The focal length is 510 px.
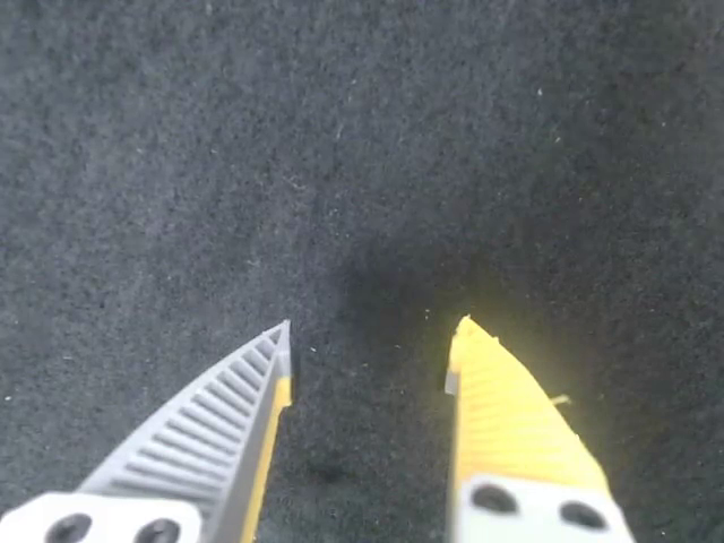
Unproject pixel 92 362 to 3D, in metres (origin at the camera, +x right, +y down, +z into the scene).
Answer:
(-0.072, 0.027, 0.145)

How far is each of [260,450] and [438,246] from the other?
0.077m

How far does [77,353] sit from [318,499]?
0.086 meters

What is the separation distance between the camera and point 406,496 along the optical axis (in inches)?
6.59

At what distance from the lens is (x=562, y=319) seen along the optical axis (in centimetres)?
15.1

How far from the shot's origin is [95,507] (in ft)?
0.215

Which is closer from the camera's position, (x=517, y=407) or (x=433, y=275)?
(x=517, y=407)

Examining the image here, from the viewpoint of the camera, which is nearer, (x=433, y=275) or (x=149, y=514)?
(x=149, y=514)

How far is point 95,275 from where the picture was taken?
138 mm

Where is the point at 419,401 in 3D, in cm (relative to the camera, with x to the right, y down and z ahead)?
(2.1, 4.2, 15.7)

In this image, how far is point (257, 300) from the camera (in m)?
0.144

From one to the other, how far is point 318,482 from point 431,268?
3.07 inches

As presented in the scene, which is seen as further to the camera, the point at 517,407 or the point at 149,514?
the point at 517,407

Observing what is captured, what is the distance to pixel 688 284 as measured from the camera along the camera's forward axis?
15.0 centimetres

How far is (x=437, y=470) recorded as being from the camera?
0.165 m

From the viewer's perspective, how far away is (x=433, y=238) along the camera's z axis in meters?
0.142

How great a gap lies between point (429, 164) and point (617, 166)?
5.1cm

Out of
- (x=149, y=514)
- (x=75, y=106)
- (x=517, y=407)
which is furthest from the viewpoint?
(x=75, y=106)

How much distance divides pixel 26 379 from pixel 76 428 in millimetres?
20

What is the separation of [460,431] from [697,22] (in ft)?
0.390

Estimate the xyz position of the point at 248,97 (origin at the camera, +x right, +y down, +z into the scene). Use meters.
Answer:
(-0.025, -0.041, 0.128)

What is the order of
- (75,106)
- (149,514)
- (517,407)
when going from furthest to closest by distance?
(75,106) → (517,407) → (149,514)

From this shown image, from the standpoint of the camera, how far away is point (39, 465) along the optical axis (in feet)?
0.507
